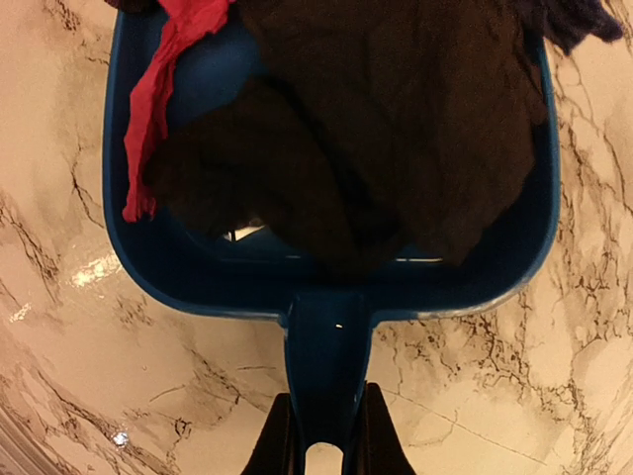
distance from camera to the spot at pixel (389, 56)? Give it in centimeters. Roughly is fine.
Its depth is about 6 centimeters.
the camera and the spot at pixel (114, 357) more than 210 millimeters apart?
No.
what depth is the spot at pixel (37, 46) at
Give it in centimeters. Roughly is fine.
I'd estimate 9 centimeters.
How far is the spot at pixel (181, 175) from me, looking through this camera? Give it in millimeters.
It's about 76 millimeters away.
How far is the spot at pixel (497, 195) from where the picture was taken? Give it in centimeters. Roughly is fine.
Roughly 7 centimeters.
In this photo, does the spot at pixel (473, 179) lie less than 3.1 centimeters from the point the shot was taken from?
No.
